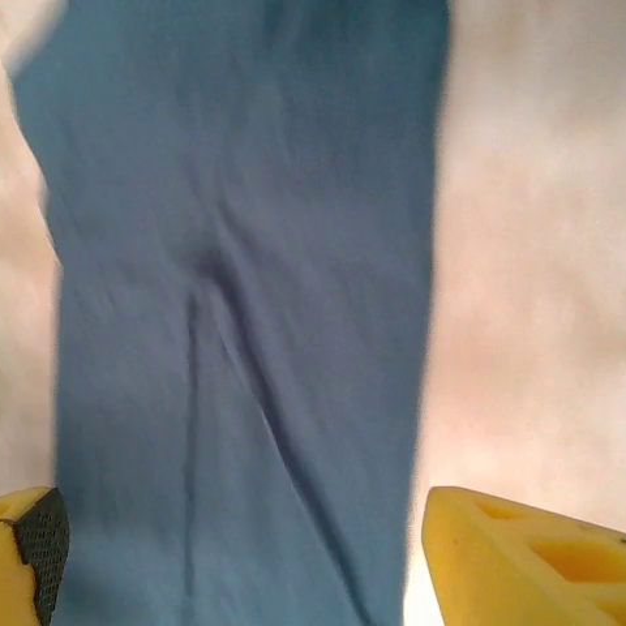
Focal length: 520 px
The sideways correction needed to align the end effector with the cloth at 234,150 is 0.004m to the left.
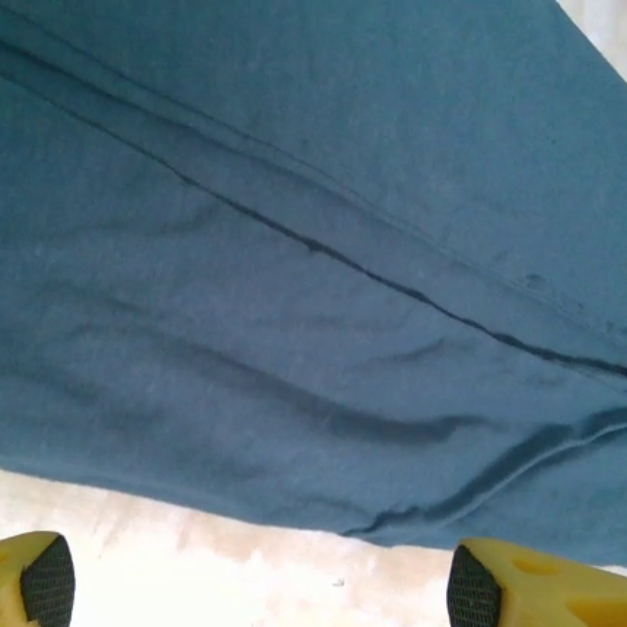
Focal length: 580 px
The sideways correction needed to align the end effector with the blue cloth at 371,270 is 0.042m to the right.
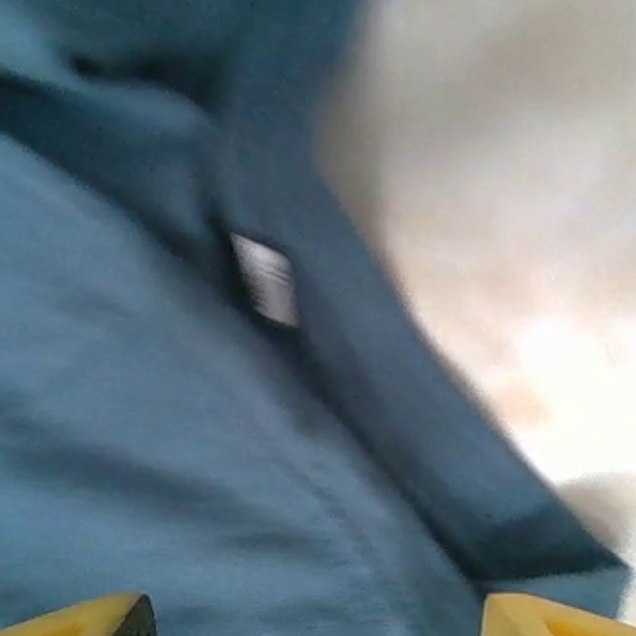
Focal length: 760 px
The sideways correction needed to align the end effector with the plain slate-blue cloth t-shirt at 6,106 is 0.068m to the left.
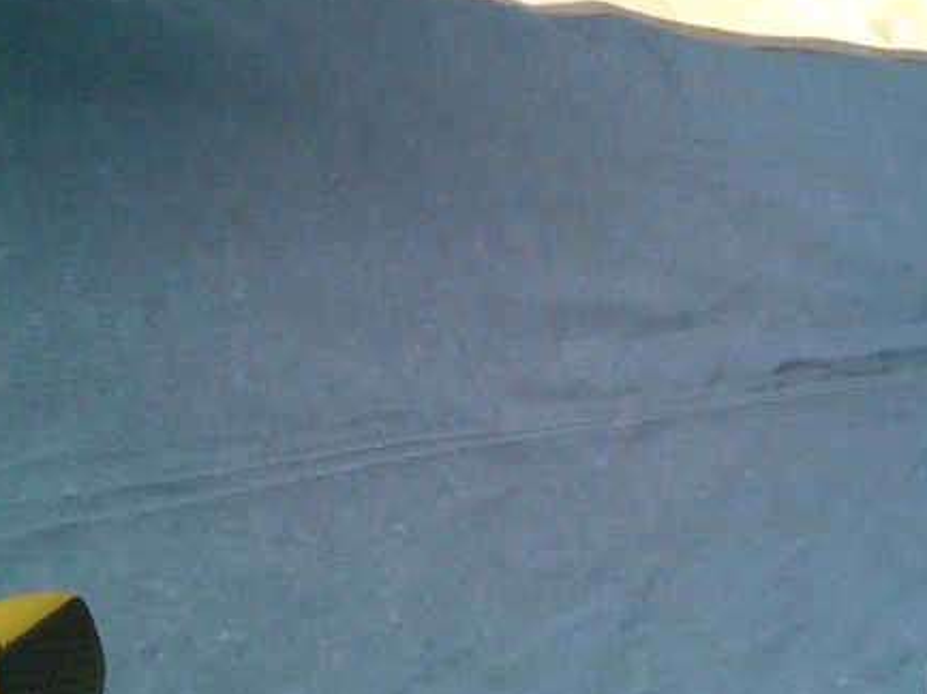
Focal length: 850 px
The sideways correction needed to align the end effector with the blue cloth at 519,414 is 0.001m to the right.
